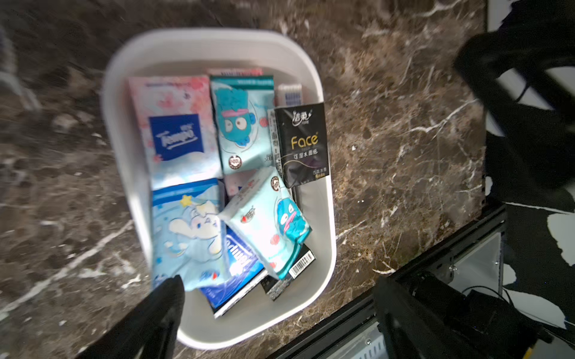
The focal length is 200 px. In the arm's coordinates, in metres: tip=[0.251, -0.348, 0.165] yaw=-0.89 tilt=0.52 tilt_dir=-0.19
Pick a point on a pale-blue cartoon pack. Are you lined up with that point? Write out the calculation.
Pale-blue cartoon pack: pixel (187, 229)
Spot straight below the gripper: (250, 236)
Error right in the picture ~ -0.043 m
Error up in the picture ~ 0.006 m
Picture right, in the arm's axes = (cos(yaw), sin(yaw)) = (cos(-0.89), sin(-0.89)) = (0.629, -0.777)
Picture up, in the arm's axes = (-sin(yaw), cos(yaw)) = (0.777, 0.629)
Move = error right * picture right + error up * picture up = -0.043 * (0.629, -0.777) + 0.006 * (0.777, 0.629) = (-0.022, 0.037) m
Target = tip + move = (0.251, -0.348) + (-0.022, 0.037) = (0.229, -0.311) m
Distance to move = sqrt((-0.022)**2 + 0.037**2) = 0.043 m
Lined up (within 0.02 m)? 0.043 >= 0.02, so no
